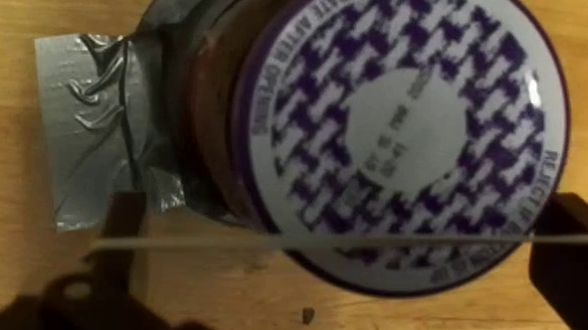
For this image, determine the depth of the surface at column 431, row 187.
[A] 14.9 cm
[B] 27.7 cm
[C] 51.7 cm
[A]

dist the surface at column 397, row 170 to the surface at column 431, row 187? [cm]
0.8 cm

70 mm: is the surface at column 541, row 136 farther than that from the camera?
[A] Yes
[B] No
[A]

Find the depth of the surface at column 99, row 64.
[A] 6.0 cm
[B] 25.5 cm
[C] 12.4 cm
[B]

